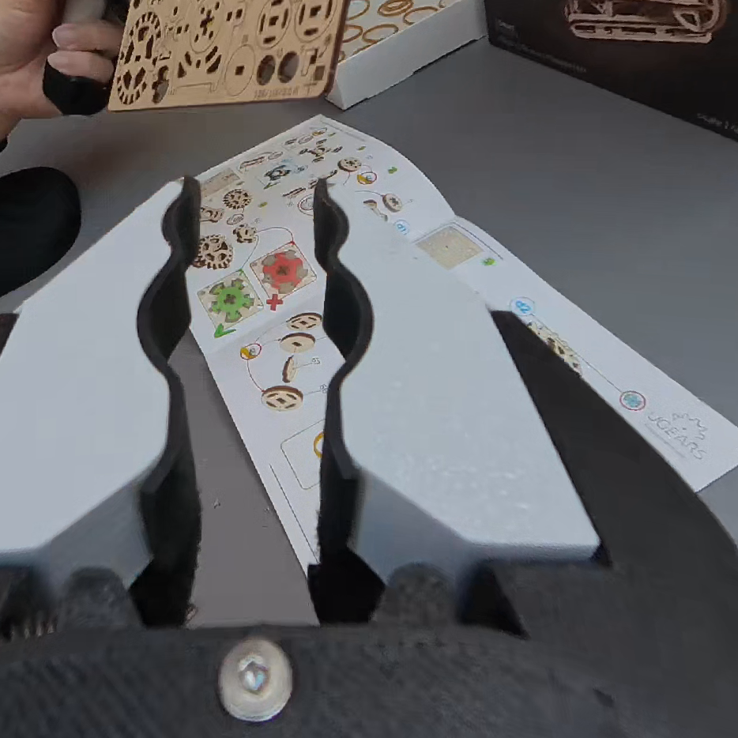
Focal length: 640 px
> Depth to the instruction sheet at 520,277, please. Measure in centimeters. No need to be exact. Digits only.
28
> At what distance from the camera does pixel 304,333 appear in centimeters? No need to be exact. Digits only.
28
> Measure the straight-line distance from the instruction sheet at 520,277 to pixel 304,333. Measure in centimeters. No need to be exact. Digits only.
10
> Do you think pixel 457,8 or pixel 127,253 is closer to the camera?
pixel 127,253
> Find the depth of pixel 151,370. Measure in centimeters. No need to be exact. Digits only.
8
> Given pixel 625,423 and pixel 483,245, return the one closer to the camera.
pixel 625,423
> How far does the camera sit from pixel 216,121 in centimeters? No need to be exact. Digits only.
43
